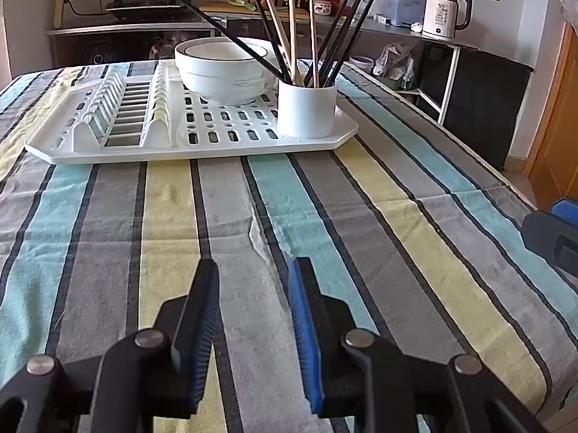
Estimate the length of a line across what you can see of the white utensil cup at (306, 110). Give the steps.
Physical size ≈ 6.5 cm
Edge pixels: (278, 109), (335, 113)
Apparent size = √((335 − 278)² + (113 − 109)²) = 57 px
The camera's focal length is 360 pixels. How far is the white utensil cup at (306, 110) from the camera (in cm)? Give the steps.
Depth = focal length × physical size ÷ apparent size = 360 × 6.5 ÷ 57 = 41.1 cm
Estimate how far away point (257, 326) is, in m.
0.207
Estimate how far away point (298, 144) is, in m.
0.378
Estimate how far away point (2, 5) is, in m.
0.941
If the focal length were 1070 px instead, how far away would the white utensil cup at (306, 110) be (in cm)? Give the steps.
Depth = focal length × physical size ÷ apparent size = 1070 × 6.5 ÷ 57 = 122.0 cm
